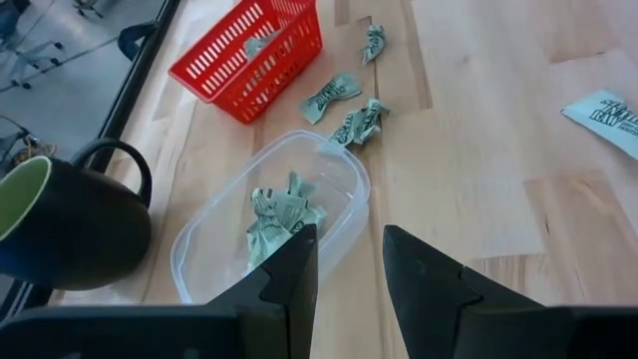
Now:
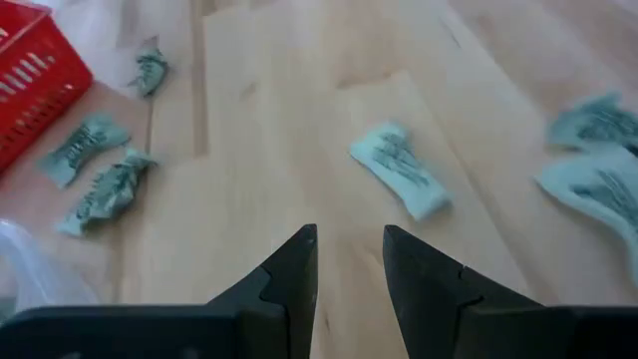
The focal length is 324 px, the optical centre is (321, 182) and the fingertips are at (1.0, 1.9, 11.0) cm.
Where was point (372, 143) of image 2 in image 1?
[589, 105]
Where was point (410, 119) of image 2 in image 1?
[625, 89]
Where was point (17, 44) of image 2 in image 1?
[296, 20]
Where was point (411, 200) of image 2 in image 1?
[632, 149]
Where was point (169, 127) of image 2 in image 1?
[394, 86]
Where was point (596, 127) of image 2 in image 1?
out of view
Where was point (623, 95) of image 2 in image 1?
out of view
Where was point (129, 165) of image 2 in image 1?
[375, 108]
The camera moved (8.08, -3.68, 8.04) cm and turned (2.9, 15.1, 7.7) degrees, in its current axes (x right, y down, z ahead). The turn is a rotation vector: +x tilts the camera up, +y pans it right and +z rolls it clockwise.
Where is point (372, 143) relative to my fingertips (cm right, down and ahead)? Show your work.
Same point in image 1: (589, 105)
Lens distortion: small
Without the rotation = (589, 105) rotated by (-2.9, -15.1, -7.7) degrees = (458, 108)
Disparity in x = 458 - 372 = 86 px
Pixels from centre = 458 - 321 = 137 px
Depth = (focal length · move right - pixels from centre · move ahead) / disparity = (324 · 8.08 - 137 · 8.04) / 86 = (2617.92 - 1101.48) / 86 = 1516.44 / 86 = 17.6 cm
Right of the camera = (x - centre x) · depth / focal length = (372 - 321) · 17.6 / 324 = 2.8 cm
Down from the camera = (y - centre y) · depth / focal length = (143 - 182) · 17.6 / 324 = -2.1 cm
From the fingertips = (right, down, depth) - fingertips = (2.8, -2.1, 17.6) - (1.0, 1.9, 11.0) = (1.8, -4.0, 6.6) cm
Between the fingers? no
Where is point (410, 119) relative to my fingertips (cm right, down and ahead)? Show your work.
Same point in image 1: (625, 89)
Lens distortion: small
Without the rotation = (625, 89) rotated by (-2.9, -15.1, -7.7) degrees = (481, 93)
Disparity in x = 481 - 410 = 71 px
Pixels from centre = 481 - 321 = 160 px
Depth = (focal length · move right - pixels from centre · move ahead) / disparity = (324 · 8.08 - 160 · 8.04) / 71 = (2617.92 - 1286.4) / 71 = 1331.52 / 71 = 18.8 cm
Right of the camera = (x - centre x) · depth / focal length = (410 - 321) · 18.8 / 324 = 5.2 cm
Down from the camera = (y - centre y) · depth / focal length = (119 - 182) · 18.8 / 324 = -3.7 cm
From the fingertips = (right, down, depth) - fingertips = (5.2, -3.7, 18.8) - (1.0, 1.9, 11.0) = (4.2, -5.6, 7.8) cm
Between the fingers? no
